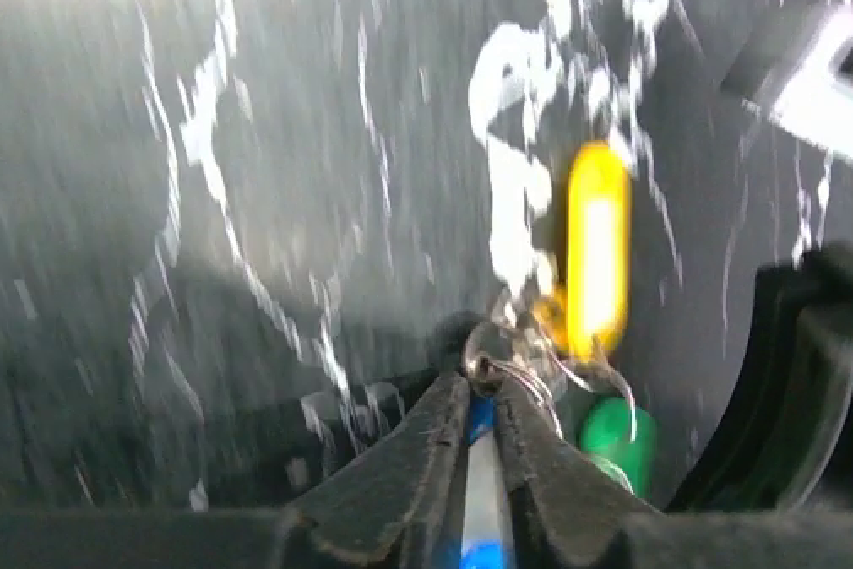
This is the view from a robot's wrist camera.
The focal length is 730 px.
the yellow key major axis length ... 0.05 m
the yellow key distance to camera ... 0.16 m
